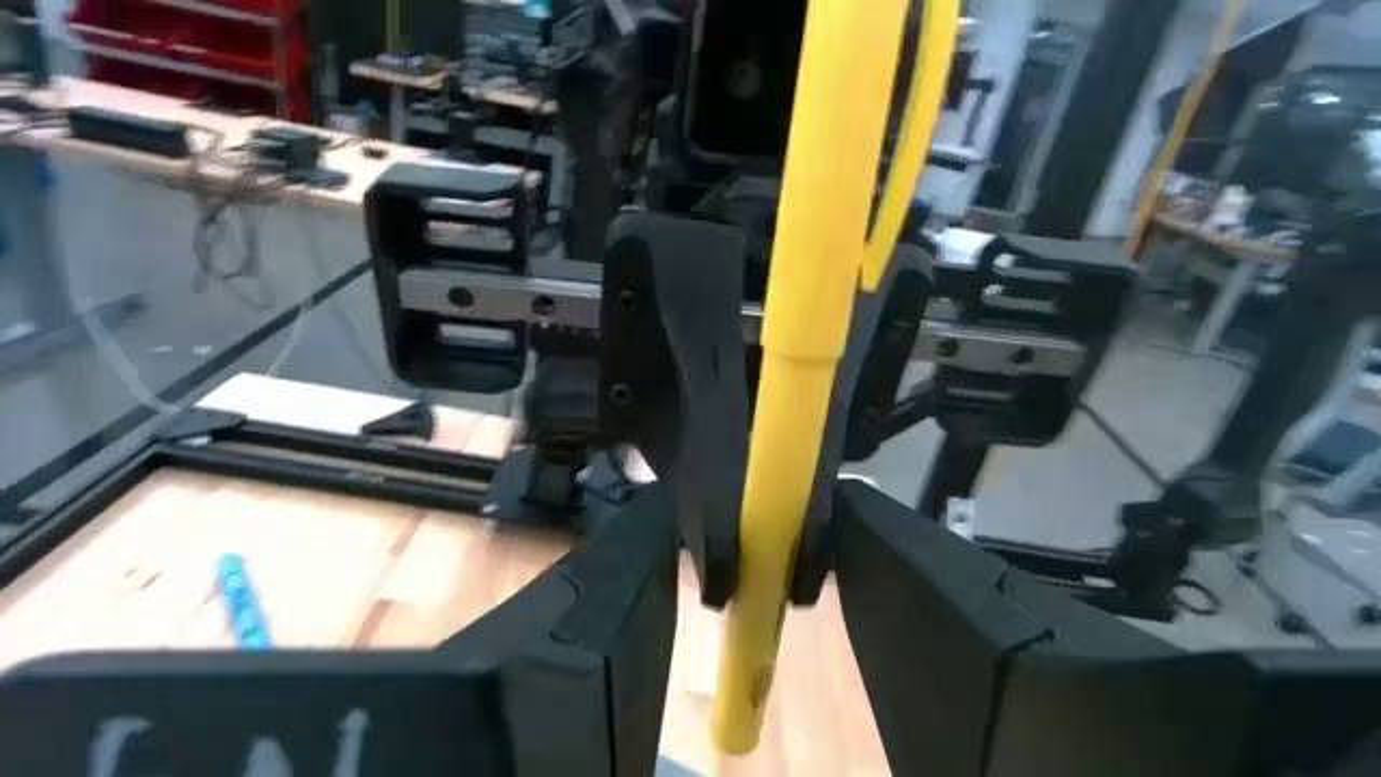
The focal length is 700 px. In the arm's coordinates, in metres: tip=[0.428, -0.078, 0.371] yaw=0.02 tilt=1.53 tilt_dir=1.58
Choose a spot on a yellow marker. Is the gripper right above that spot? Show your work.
Yellow marker: pixel (827, 249)
Spot straight below the gripper: (760, 517)
Error right in the image ~ -0.003 m
Error up in the image ~ -0.006 m, ignoring height (the point only appears above the landing spot because of the viewpoint)
Image right, in the arm's axes = (cos(yaw), sin(yaw)) = (cos(0.02), sin(0.02)) = (1.000, 0.020)
Image up, in the arm's axes = (-sin(yaw), cos(yaw)) = (-0.020, 1.000)
Move = error right * image right + error up * image up = -0.003 * (1.000, 0.020) + (-0.006) * (-0.020, 1.000) = (-0.003, -0.006) m
Goal = tip + move = (0.428, -0.078) + (-0.003, -0.006) = (0.425, -0.084) m
Distance to move = sqrt((-0.003)**2 + (-0.006)**2) = 0.007 m
Lined up (within 0.02 m)? 0.007 < 0.02, so yes
